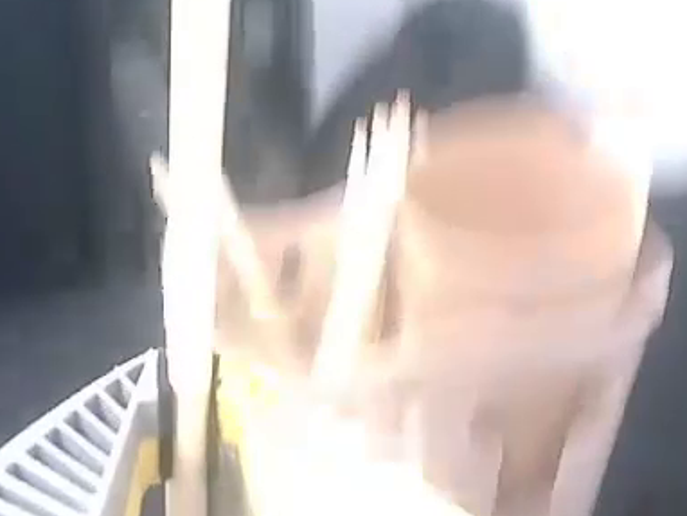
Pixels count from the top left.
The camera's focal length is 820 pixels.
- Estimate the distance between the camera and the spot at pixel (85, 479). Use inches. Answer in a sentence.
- I'd estimate 3.6 inches.
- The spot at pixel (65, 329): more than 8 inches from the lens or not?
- yes
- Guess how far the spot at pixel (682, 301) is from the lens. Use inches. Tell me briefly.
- 20.6 inches, roughly.
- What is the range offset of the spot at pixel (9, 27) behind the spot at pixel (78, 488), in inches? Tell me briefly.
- Looks like 16.1 inches.
